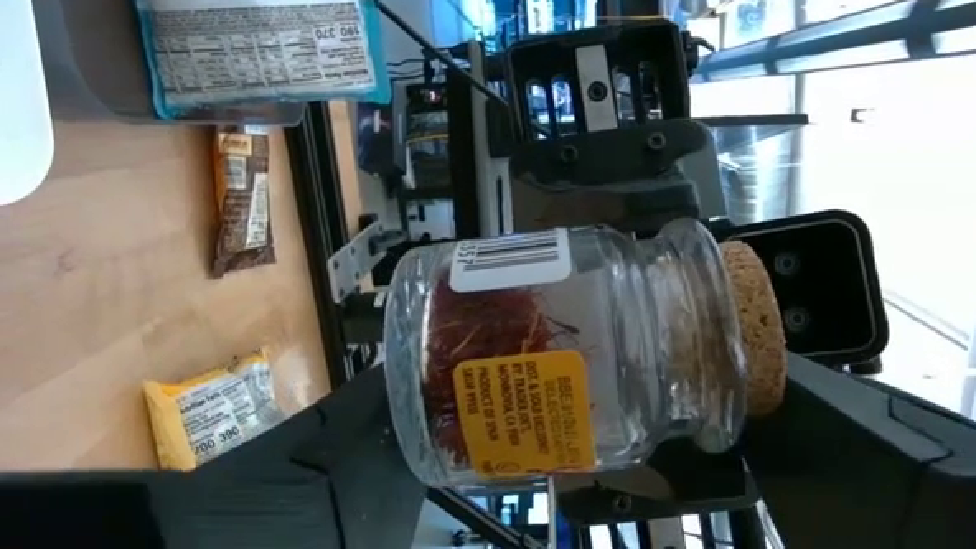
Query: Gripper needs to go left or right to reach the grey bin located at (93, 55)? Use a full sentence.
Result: With the gripper as reference, the grey bin located at (93, 55) sits to the left.
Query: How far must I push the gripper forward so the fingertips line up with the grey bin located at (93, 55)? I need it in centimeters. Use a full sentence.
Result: The grey bin located at (93, 55) lies ahead of the gripper tips, along the gripper axis, by 21.5 centimetres.
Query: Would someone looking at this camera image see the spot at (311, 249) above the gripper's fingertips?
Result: Yes.
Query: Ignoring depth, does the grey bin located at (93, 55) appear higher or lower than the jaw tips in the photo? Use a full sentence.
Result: The grey bin located at (93, 55) is higher in the photo.
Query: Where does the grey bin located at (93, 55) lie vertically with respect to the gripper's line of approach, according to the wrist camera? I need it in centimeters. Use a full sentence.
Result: In the eye-in-hand camera, the up/down gap between the gripper's aim and the grey bin located at (93, 55) is 6.1 centimetres up.
